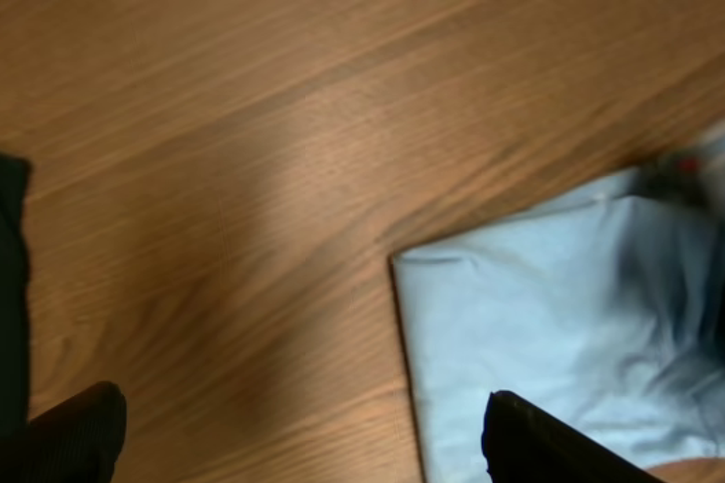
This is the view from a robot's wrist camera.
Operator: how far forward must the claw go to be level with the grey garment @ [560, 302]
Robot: 0.194 m
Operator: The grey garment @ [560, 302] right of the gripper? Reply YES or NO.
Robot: YES
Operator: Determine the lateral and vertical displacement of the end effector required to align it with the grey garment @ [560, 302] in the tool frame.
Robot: 0.180 m right; 0.100 m down
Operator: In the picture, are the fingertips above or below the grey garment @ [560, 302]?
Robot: below
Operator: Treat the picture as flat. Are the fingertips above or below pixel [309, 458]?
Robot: above
